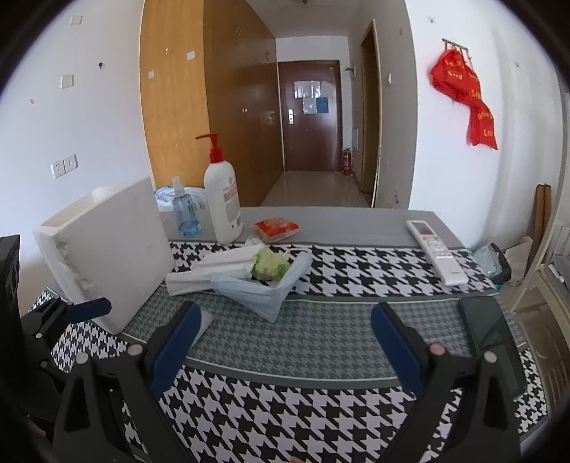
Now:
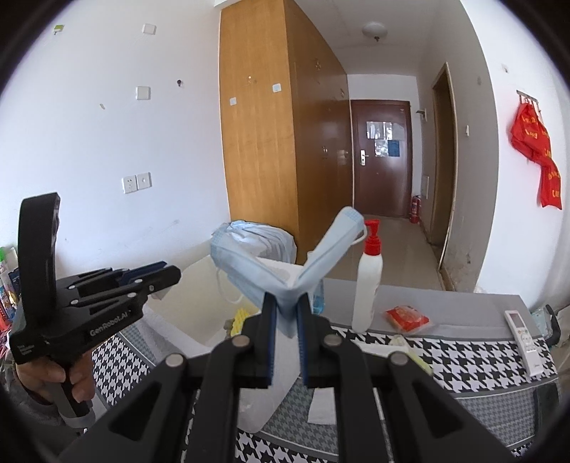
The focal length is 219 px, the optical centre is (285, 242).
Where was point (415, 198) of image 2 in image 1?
[346, 151]
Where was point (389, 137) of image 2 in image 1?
[317, 95]
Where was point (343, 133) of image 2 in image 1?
[268, 94]
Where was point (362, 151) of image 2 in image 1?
[290, 111]
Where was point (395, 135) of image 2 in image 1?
[324, 93]
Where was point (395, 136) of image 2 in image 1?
[324, 94]
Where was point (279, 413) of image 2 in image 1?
[138, 316]
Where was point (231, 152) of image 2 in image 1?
[151, 123]
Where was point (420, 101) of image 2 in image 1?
[350, 59]
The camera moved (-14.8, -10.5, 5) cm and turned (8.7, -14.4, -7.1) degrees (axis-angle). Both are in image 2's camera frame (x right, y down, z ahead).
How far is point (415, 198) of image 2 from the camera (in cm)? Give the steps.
Match in image 1: (346, 151)
Lens distortion: too large to triangulate
Depth by eye ≈ 306.5 cm
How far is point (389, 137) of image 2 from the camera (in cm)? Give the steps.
Match in image 1: (317, 95)
Lens distortion: too large to triangulate
Depth by eye ≈ 301.0 cm
